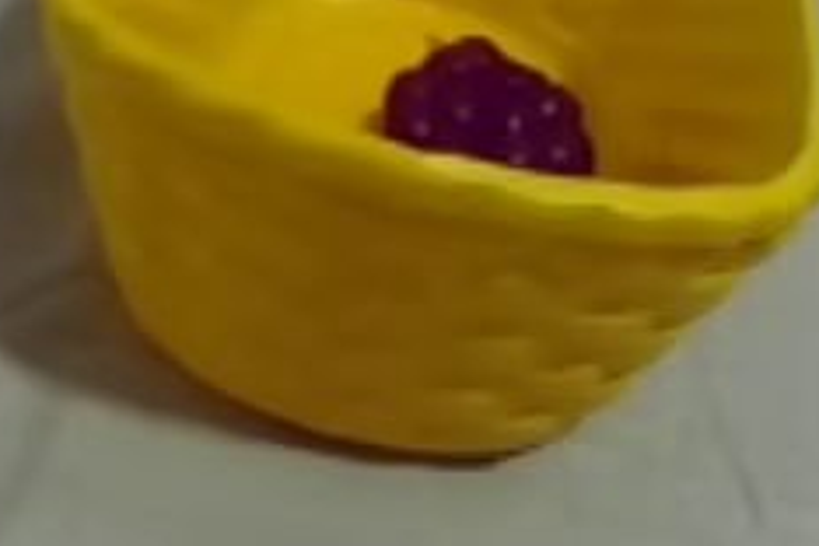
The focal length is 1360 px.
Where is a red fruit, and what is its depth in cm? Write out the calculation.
Location: (474, 103)
Edge pixels: (393, 82), (583, 118)
Size in pixels = √((583 − 393)² + (118 − 82)²) = 193 px
Real size ≈ 5.8 cm
Distance from the camera = focal length × real size ÷ size in pixels = 1360 × 5.8 ÷ 193 = 40.9 cm
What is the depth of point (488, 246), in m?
0.280
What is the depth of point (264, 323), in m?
0.316
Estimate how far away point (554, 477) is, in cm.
36.8
